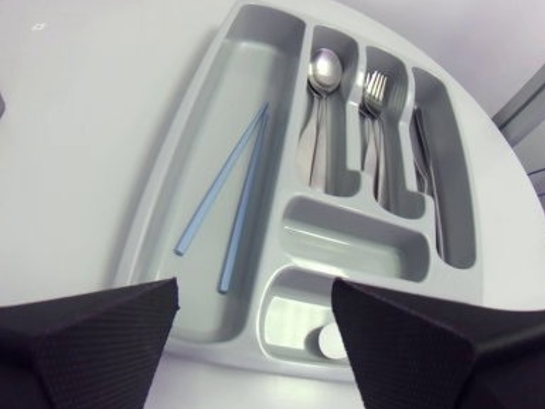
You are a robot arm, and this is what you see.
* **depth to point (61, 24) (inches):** 12
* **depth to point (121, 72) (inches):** 11
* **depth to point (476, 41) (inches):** 22
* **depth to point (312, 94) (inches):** 13
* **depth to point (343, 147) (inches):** 12
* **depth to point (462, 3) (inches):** 19
